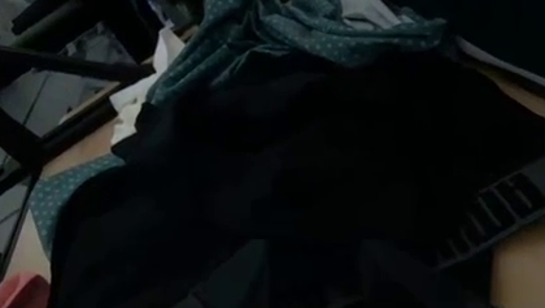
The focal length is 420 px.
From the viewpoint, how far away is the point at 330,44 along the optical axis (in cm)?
33.2

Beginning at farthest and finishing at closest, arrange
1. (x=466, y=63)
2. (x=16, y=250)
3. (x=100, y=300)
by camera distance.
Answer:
(x=16, y=250) → (x=466, y=63) → (x=100, y=300)

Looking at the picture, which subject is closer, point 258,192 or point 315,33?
point 258,192

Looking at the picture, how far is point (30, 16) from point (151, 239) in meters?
1.002

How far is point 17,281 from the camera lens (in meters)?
0.402

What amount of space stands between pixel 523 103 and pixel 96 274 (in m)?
0.282

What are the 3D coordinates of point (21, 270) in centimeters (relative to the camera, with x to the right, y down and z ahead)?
(-27.8, 12.9, 45.4)

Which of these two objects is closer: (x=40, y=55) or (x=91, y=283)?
(x=91, y=283)

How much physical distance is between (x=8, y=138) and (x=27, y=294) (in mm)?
354

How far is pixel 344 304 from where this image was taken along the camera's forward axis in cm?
20.9

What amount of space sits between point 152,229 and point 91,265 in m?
0.039

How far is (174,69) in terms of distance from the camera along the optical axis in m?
0.392

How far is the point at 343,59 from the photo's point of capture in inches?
12.99

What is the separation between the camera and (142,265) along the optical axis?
0.721 ft

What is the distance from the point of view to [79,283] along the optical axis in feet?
0.734

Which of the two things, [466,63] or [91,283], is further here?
[466,63]

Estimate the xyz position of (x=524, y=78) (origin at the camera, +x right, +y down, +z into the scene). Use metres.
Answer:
(0.163, -0.048, 0.274)

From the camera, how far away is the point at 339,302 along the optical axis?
0.211 meters

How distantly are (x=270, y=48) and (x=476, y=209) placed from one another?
0.227m

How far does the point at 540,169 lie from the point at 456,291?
0.176 metres

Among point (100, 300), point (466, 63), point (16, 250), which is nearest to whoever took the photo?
point (100, 300)

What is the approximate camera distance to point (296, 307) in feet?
0.718

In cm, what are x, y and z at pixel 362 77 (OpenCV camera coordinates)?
(6.5, -5.5, 31.0)
